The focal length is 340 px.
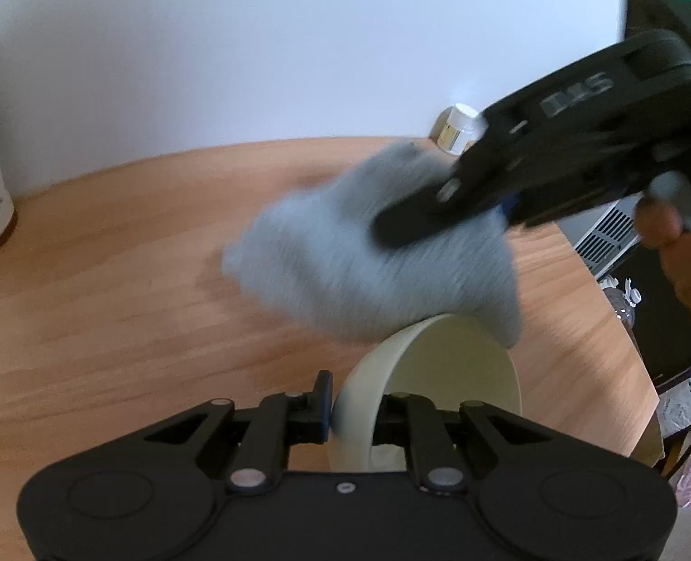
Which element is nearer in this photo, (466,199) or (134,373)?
(466,199)

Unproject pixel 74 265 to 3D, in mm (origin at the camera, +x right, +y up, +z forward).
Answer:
(-230, 16, 219)

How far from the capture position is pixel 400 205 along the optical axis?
0.14m

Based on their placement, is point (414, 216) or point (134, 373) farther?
point (134, 373)

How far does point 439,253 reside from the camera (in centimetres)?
14.2

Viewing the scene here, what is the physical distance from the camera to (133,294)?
0.729 ft

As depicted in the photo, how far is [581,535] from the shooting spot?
32 millimetres

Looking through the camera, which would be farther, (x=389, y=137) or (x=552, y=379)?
(x=389, y=137)

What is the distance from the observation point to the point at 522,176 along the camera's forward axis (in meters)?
0.10

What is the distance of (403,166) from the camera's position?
154 millimetres

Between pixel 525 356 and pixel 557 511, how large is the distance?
27.7cm

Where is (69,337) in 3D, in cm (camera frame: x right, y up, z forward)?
(-20.7, -4.0, 18.7)

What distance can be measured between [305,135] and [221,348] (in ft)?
0.92

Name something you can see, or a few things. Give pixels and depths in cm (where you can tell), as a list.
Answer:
- small white-capped jar [459, 129]: 42.2 cm
- cream bowl [457, 371]: 16.2 cm
- wooden table [122, 303]: 21.5 cm
- fluffy grey-blue cloth [348, 267]

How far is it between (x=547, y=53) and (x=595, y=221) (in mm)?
288

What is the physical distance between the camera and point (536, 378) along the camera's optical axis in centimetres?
26.9

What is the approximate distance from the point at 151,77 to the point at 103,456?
32.2 cm

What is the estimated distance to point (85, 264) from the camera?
222 mm
